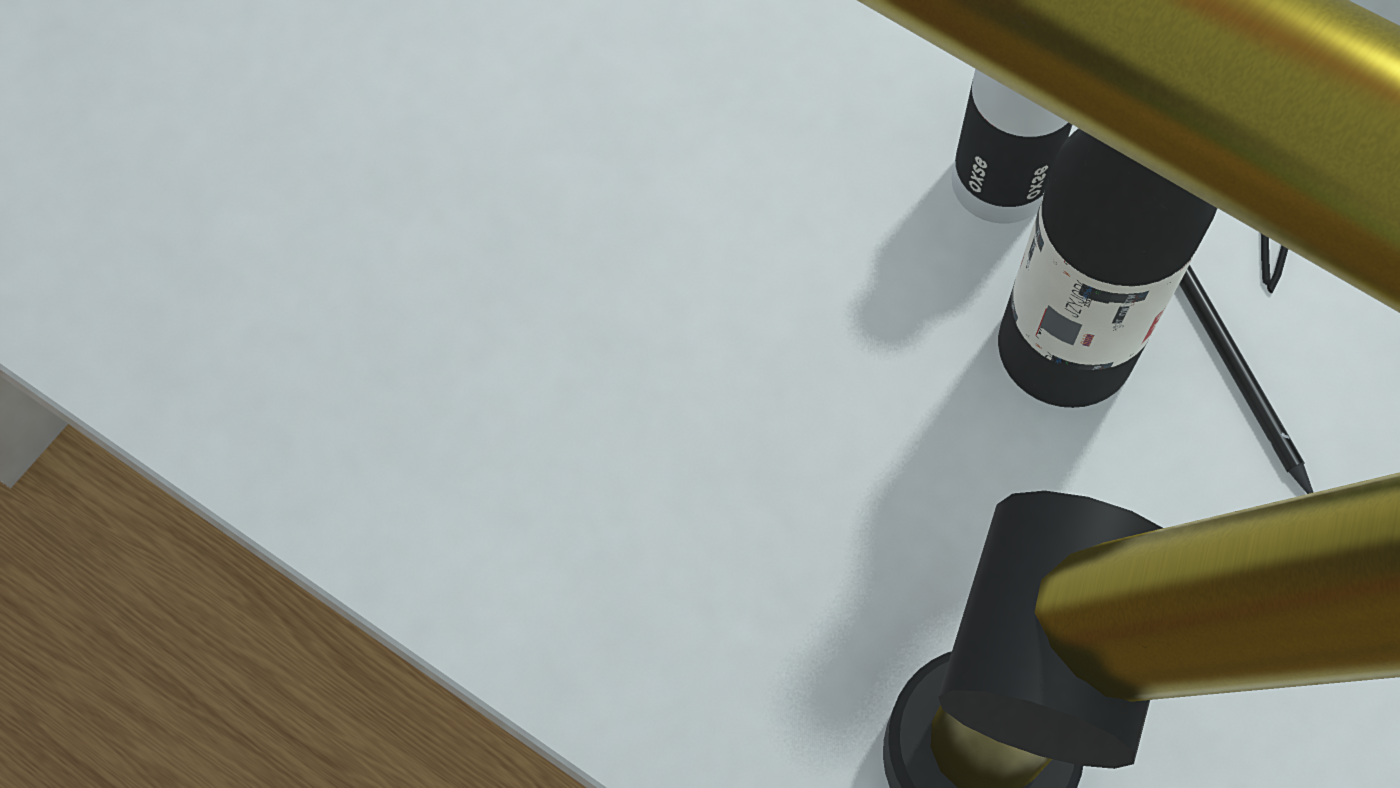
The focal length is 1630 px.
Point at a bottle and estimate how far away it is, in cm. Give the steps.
Location: (1096, 273)
Endpoints: (1026, 247), (1159, 318)
Apparent size = sqrt((1159 - 1026)^2 + (318 - 247)^2) = 151 px
Actual size: about 5.9 cm
Distance from the camera = focal length * actual size / apparent size = 1630 * 5.9 / 151 = 63.7 cm
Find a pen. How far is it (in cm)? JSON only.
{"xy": [1245, 379], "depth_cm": 69.7}
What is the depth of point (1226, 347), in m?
0.70
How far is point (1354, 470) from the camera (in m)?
0.69
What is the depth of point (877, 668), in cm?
66.0
